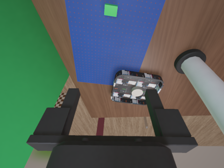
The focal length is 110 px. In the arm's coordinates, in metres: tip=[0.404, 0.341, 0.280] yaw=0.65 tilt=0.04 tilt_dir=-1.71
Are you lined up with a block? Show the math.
Block: at (110, 9)
Where the gripper would land: (115, 22)
Offset right in the picture ≈ -0.013 m
Offset up in the picture ≈ 0.032 m
Picture right, in the arm's axes = (cos(yaw), sin(yaw)) = (cos(0.65), sin(0.65)) = (0.796, 0.605)
Picture up, in the arm's axes = (-sin(yaw), cos(yaw)) = (-0.605, 0.796)
Move = offset right · picture right + offset up · picture up = -0.013 · (0.796, 0.605) + 0.032 · (-0.605, 0.796) = (-0.030, 0.018) m
Goal = tip + move = (0.404, 0.341) + (-0.030, 0.018) = (0.374, 0.359) m
Length of the move = √((-0.030)² + 0.018²) = 0.035 m
Lined up (within 0.02 m)? 0.035 ≥ 0.02, so no
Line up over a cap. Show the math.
Cap: at (136, 91)
Where the gripper would land: (115, 22)
Offset right in the picture ≈ 0.100 m
Offset up in the picture ≈ -0.260 m
Picture right, in the arm's axes = (cos(yaw), sin(yaw)) = (cos(0.65), sin(0.65)) = (0.796, 0.605)
Picture up, in the arm's axes = (-sin(yaw), cos(yaw)) = (-0.605, 0.796)
Move = offset right · picture right + offset up · picture up = 0.100 · (0.796, 0.605) + (-0.260) · (-0.605, 0.796) = (0.237, -0.146) m
Goal = tip + move = (0.404, 0.341) + (0.237, -0.146) = (0.641, 0.195) m
Length of the move = √(0.237² + (-0.146)²) = 0.278 m
Lined up already (within 0.02 m)? 0.278 ≥ 0.02, so no
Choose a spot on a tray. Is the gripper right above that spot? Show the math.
Tray: at (131, 82)
Where the gripper would land: (115, 22)
Offset right in the picture ≈ 0.074 m
Offset up in the picture ≈ -0.228 m
Picture right, in the arm's axes = (cos(yaw), sin(yaw)) = (cos(0.65), sin(0.65)) = (0.796, 0.605)
Picture up, in the arm's axes = (-sin(yaw), cos(yaw)) = (-0.605, 0.796)
Move = offset right · picture right + offset up · picture up = 0.074 · (0.796, 0.605) + (-0.228) · (-0.605, 0.796) = (0.197, -0.137) m
Goal = tip + move = (0.404, 0.341) + (0.197, -0.137) = (0.601, 0.204) m
Length of the move = √(0.197² + (-0.137)²) = 0.240 m
Lined up (within 0.02 m)? 0.240 ≥ 0.02, so no
